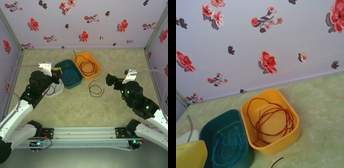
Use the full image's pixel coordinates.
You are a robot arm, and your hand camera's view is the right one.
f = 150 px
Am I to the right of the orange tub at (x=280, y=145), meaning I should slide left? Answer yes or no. No
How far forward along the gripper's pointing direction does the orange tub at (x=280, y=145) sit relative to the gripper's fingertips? Counting only the direction the gripper points, the orange tub at (x=280, y=145) is ahead of the jaw tips by 236 mm.
